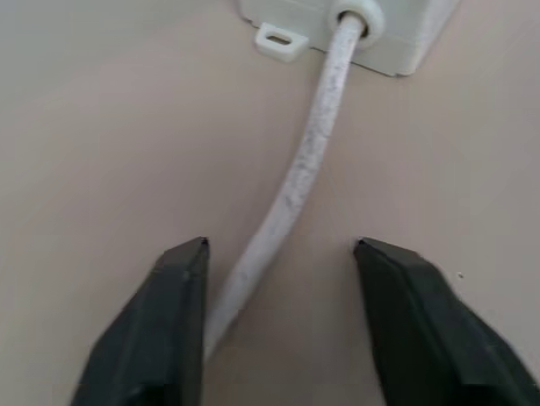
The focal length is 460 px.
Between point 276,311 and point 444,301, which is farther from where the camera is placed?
point 276,311

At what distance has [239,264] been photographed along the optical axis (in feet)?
0.325

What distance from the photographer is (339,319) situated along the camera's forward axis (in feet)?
0.317

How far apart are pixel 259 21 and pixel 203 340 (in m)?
0.093

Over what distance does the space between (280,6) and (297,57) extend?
1.5 cm

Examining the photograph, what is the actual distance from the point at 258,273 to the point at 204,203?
0.026m

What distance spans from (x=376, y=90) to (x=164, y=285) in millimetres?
85

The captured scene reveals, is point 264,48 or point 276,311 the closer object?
point 276,311

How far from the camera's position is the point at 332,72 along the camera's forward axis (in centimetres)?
11.3

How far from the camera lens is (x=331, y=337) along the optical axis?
0.094 m

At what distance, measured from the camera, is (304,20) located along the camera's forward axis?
0.415ft

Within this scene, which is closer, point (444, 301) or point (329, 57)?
point (444, 301)

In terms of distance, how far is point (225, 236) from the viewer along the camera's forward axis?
10.8cm

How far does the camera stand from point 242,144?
0.123 meters

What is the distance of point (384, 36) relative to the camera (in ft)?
0.391

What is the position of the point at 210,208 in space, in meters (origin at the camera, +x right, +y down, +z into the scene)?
(-0.015, 0.001, 0.113)

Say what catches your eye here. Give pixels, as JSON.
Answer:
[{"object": "thin white cord", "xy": [302, 170]}]

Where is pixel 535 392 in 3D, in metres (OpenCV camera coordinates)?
(0.037, 0.026, 0.065)
